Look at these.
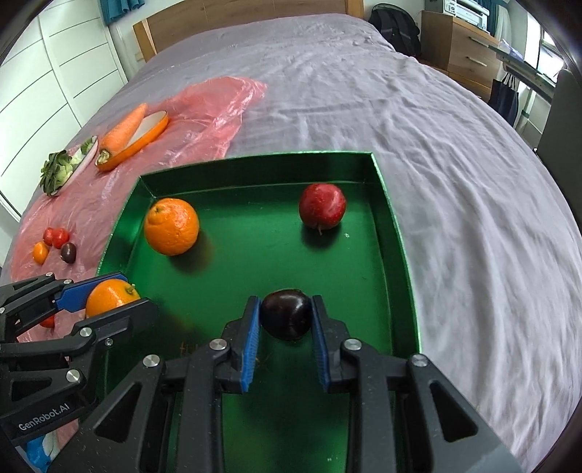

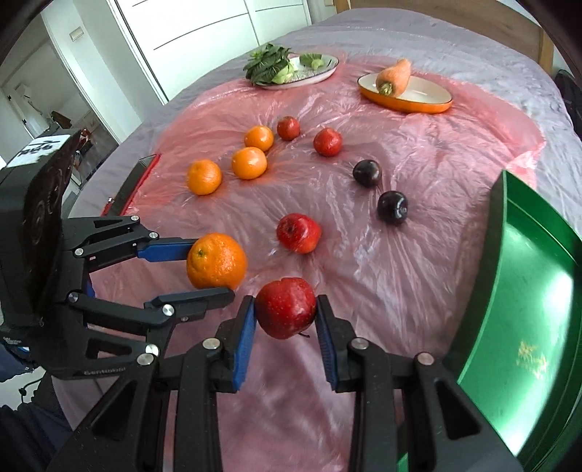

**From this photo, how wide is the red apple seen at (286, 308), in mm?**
Approximately 31 mm.

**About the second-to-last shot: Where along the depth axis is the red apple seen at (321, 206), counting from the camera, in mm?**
145 mm or so.

